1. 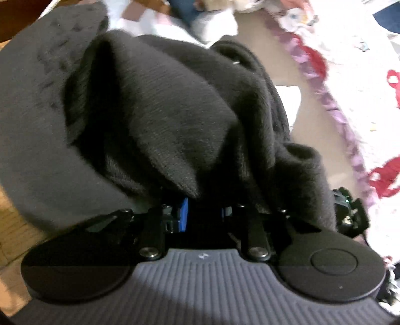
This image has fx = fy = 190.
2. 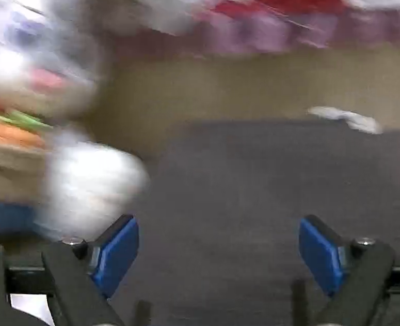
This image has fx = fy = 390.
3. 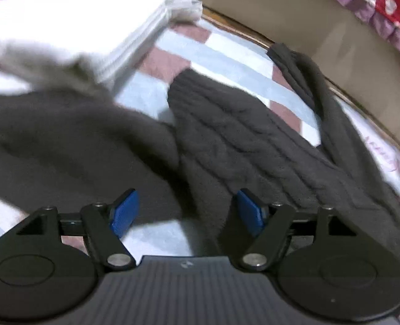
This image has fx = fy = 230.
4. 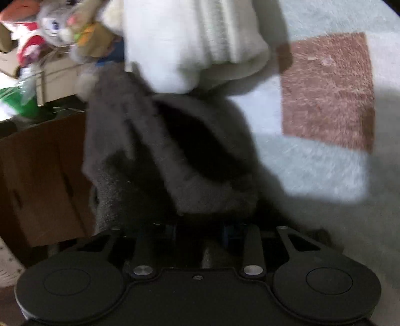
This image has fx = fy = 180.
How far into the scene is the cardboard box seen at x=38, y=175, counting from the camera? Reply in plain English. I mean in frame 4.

0.325 meters or so.

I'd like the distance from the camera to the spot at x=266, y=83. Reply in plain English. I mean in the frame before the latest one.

Estimated at 0.362 meters.

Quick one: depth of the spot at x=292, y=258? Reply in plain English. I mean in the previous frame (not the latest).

Roughly 0.064 meters.

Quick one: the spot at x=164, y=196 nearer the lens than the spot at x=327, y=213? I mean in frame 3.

nope

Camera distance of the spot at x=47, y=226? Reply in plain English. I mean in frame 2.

0.429 meters from the camera.

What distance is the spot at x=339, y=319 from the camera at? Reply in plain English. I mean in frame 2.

That's 0.068 meters.

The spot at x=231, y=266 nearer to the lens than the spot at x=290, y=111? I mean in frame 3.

yep

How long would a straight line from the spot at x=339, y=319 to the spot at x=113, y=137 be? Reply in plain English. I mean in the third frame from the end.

It comes to 0.631 meters.

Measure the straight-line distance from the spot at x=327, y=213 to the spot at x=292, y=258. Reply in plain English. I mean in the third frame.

Just about 0.041 meters.

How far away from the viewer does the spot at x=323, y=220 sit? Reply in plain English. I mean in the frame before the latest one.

0.086 meters from the camera.

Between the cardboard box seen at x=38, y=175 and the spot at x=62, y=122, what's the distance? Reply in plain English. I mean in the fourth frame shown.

approx 0.142 meters

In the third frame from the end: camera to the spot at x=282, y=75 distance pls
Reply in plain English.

0.506 meters from the camera.

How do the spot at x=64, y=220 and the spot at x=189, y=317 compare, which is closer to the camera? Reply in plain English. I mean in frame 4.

The spot at x=189, y=317, by the look of it.

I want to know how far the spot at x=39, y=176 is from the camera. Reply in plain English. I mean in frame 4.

It's 0.327 meters away.

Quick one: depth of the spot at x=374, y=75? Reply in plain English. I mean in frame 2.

Approximately 0.449 meters.

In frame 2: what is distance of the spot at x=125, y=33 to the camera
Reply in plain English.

Roughly 0.572 meters from the viewpoint.

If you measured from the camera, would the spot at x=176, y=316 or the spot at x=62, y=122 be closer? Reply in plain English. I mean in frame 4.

The spot at x=176, y=316 is closer to the camera.

